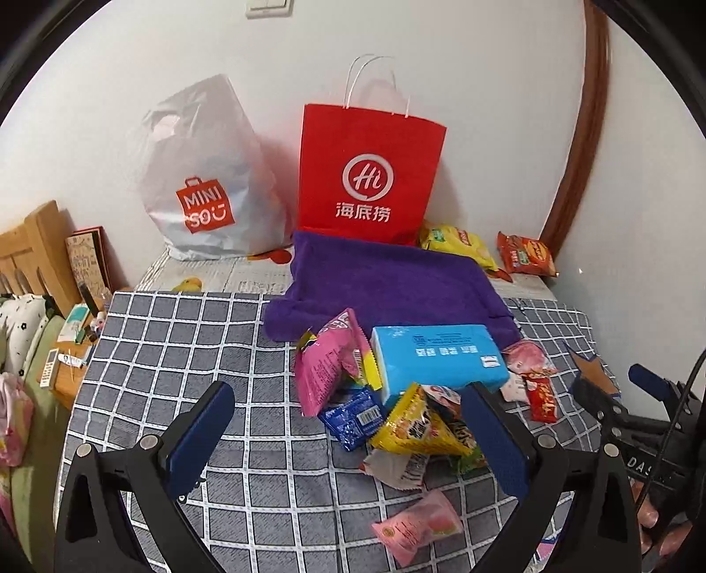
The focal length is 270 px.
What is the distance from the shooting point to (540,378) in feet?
0.975

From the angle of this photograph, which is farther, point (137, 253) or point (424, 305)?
point (137, 253)

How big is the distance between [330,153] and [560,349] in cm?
52.8

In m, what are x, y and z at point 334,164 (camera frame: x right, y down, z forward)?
(-0.022, -0.229, 0.395)

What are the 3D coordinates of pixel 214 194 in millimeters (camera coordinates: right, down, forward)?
(-210, -176, 364)

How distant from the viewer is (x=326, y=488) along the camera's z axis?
0.683 feet

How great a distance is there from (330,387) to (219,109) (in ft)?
1.243

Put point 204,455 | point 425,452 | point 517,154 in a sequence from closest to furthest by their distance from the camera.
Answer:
point 204,455, point 425,452, point 517,154

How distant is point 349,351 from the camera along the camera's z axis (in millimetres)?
274

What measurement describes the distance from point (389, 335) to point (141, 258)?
2.260 feet

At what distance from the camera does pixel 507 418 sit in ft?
0.245

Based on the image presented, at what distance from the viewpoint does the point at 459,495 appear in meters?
0.207

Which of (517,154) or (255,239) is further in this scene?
(517,154)

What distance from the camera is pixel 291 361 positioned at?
1.032ft

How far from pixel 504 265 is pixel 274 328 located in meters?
0.558

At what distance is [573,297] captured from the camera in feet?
1.845

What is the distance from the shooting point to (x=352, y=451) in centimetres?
24.4
